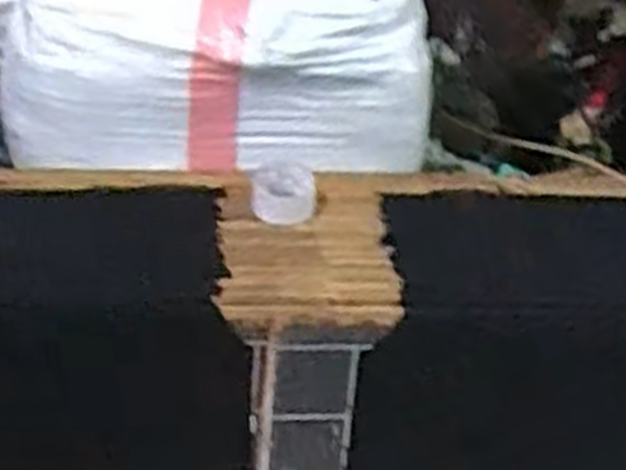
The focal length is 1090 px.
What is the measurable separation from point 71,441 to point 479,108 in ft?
3.913

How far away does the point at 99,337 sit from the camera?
1.347m

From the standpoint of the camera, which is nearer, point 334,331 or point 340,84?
point 334,331

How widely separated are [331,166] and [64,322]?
453 millimetres

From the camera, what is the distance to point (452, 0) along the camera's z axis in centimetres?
227.3

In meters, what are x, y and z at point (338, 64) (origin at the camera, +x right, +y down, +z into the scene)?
(0.035, -0.229, 1.461)

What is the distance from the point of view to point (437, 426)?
141.1cm

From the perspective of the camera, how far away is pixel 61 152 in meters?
1.497

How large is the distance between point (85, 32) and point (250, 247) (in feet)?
1.160

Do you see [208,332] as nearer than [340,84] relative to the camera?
Yes

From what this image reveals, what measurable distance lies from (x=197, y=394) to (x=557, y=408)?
1.517ft

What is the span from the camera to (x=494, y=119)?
2263 mm

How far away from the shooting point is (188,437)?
4.613 ft

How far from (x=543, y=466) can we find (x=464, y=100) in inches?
38.07

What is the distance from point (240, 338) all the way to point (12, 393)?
305 mm

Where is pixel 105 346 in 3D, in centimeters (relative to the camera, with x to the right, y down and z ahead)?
(-25.5, 13.7, 134.5)

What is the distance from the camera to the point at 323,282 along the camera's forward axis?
1362 mm

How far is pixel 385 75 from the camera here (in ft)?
4.923

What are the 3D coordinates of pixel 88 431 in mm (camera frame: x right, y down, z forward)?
(-286, 249, 1398)

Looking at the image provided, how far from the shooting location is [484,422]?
1420 mm
